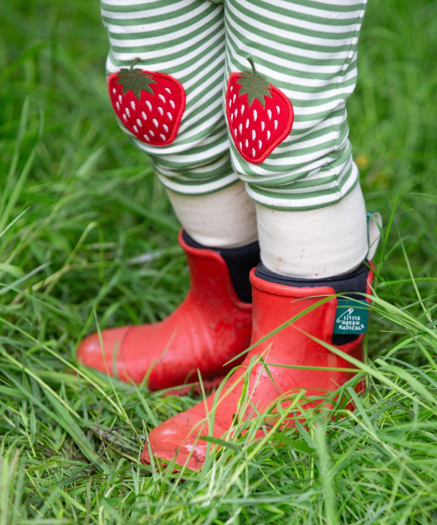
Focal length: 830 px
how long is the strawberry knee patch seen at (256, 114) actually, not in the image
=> I'd put the strawberry knee patch seen at (256, 114) at 64 millimeters.
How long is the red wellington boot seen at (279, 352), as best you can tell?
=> close to 207 millimeters
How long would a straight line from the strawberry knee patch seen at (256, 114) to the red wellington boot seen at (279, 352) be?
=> Just about 169 millimeters.
